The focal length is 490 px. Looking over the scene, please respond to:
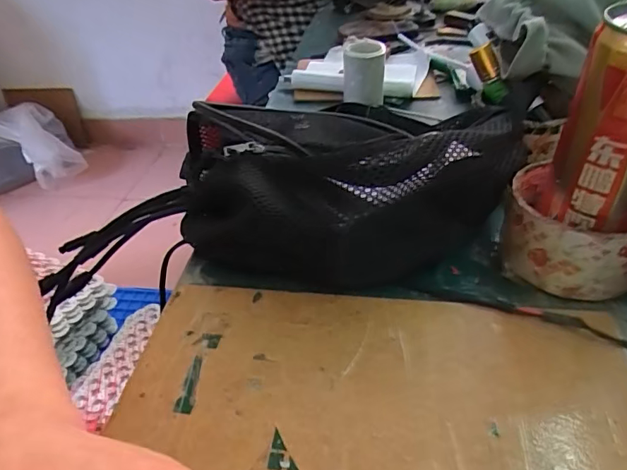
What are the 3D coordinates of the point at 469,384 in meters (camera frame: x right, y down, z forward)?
(0.079, 0.075, 0.244)

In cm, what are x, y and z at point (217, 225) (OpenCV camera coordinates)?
(-6.5, -0.6, 32.6)

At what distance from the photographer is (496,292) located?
0.983ft

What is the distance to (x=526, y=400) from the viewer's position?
0.24 m

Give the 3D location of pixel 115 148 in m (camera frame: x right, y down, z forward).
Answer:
(-0.821, -0.359, 2.019)

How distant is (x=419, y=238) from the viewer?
30.0 centimetres

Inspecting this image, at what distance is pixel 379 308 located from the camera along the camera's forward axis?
29.1cm

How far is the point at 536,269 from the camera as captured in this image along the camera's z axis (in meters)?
0.29

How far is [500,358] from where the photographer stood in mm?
255

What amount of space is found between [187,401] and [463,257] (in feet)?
0.63

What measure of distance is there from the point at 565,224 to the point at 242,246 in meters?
0.19

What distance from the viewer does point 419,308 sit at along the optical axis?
29.0 cm

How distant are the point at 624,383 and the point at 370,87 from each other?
1.122 feet

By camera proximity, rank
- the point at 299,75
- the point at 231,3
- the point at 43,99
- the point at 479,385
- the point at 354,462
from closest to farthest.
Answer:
1. the point at 354,462
2. the point at 479,385
3. the point at 299,75
4. the point at 231,3
5. the point at 43,99

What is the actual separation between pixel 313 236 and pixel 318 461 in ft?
0.40

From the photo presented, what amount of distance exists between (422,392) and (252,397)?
86 millimetres

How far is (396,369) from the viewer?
0.837 feet

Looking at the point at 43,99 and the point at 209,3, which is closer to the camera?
the point at 209,3

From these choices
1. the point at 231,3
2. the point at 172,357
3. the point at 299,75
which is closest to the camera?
the point at 172,357

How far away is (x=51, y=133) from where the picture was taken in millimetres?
1858

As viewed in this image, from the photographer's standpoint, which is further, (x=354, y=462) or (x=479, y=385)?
(x=479, y=385)

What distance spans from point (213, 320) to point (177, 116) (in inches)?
71.32

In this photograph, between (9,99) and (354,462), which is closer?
(354,462)
